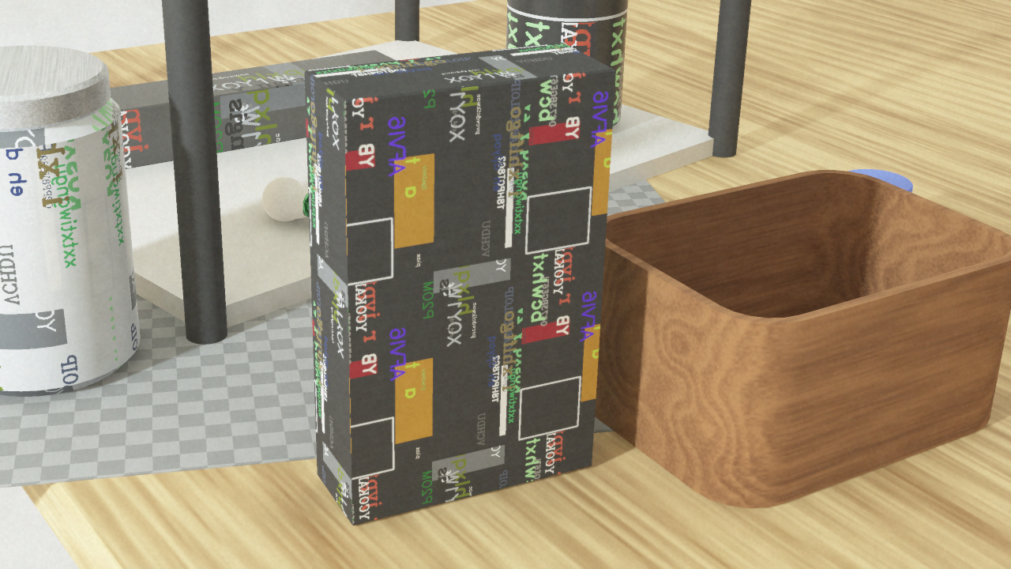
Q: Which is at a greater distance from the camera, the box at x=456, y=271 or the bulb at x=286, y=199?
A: The bulb
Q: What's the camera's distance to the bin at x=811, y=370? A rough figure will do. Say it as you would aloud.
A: Fifty-four centimetres
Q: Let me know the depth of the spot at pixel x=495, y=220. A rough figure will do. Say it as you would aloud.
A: Fifty-two centimetres
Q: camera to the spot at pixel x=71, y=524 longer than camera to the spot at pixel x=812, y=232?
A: No
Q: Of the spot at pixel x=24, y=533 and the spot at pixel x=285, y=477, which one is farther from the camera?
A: The spot at pixel x=24, y=533
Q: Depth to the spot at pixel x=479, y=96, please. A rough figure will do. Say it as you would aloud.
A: Forty-nine centimetres
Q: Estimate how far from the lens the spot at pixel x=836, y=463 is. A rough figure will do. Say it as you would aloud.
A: Fifty-seven centimetres
